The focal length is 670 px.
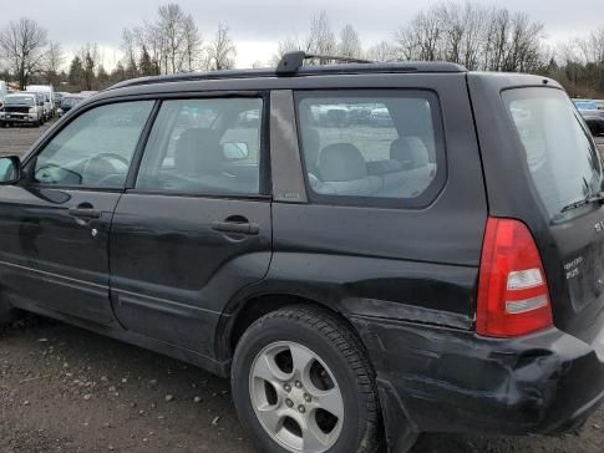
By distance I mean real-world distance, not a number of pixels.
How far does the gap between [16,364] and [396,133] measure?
276cm

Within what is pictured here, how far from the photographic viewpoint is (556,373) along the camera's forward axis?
2352 millimetres

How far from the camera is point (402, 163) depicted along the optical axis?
2689mm

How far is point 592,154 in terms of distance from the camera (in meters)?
3.32

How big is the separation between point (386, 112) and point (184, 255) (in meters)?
1.14

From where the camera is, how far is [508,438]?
3286mm

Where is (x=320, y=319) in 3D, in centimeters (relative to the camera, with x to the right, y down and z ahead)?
(7, 37, 273)

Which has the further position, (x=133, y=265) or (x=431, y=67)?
(x=133, y=265)

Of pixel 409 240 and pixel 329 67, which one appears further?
pixel 329 67

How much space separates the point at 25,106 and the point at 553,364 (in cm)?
3693

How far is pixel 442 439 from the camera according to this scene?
10.7 feet

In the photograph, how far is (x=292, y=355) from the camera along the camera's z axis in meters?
2.82

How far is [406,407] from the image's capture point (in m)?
2.57

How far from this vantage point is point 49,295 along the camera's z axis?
384 cm

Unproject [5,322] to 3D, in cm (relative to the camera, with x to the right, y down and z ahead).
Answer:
(-194, 63, 434)

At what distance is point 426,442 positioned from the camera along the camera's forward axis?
3.23m

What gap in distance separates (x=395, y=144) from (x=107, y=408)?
204 centimetres

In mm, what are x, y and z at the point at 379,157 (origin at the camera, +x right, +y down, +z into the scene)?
(316, -283, 2778)

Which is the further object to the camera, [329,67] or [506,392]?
[329,67]

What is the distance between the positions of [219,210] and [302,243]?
0.49 m

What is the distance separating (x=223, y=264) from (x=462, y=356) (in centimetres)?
112
